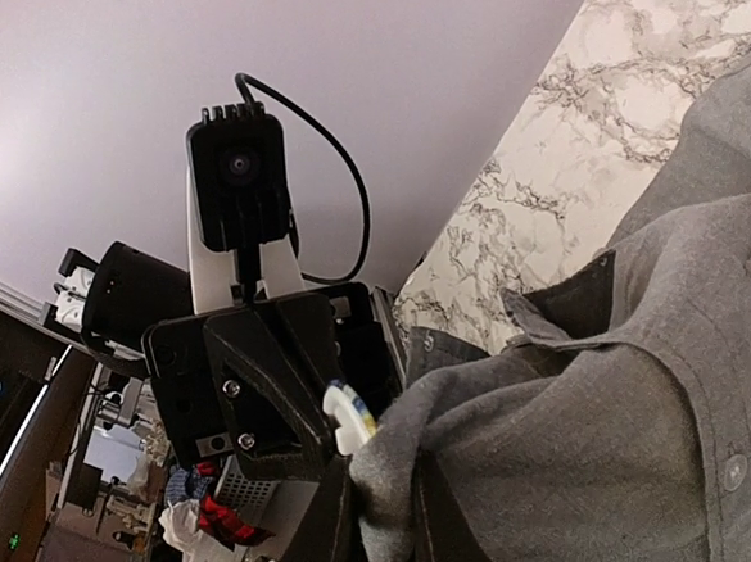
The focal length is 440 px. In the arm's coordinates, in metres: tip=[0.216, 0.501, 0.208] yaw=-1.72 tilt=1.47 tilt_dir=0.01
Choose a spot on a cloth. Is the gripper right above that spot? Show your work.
Cloth: at (624, 433)
Spot straight below the gripper: (695, 512)
Offset right in the image ≈ 0.037 m, after correcting for the viewing angle (in raw pixels, the point is left of the landing spot)
Offset up in the image ≈ 0.003 m
Image right, in the arm's axes = (cos(yaw), sin(yaw)) = (cos(-1.72), sin(-1.72)) = (-0.149, -0.989)
Image up, in the arm's axes = (-sin(yaw), cos(yaw)) = (0.989, -0.149)
Move = offset right * image right + offset up * image up = 0.037 * (-0.149, -0.989) + 0.003 * (0.989, -0.149) = (-0.003, -0.037) m
Goal = tip + move = (0.216, 0.501) + (-0.003, -0.037) = (0.213, 0.464) m
Distance to move = sqrt((-0.003)^2 + (-0.037)^2) = 0.037 m
Lined up (within 0.02 m)? 0.037 >= 0.02, so no
